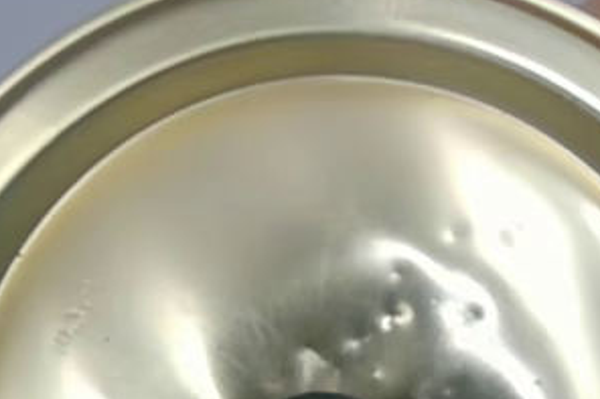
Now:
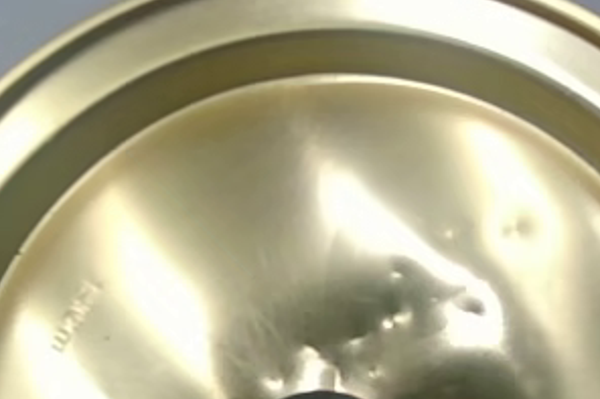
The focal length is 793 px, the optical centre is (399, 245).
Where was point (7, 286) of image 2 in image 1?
moved
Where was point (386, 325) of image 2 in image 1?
moved
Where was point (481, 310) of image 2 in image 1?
moved
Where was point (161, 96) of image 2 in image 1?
moved
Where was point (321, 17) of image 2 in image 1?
moved
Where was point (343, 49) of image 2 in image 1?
moved
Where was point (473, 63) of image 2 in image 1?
moved
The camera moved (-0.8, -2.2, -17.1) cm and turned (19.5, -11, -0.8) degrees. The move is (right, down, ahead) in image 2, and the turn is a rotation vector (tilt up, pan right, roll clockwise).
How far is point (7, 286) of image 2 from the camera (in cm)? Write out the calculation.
In image 1: it moved, so can't triangulate
Estimated depth ≈ 14.6 cm
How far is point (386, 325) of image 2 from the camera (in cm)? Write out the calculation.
In image 1: it moved, so can't triangulate
Estimated depth ≈ 14.2 cm
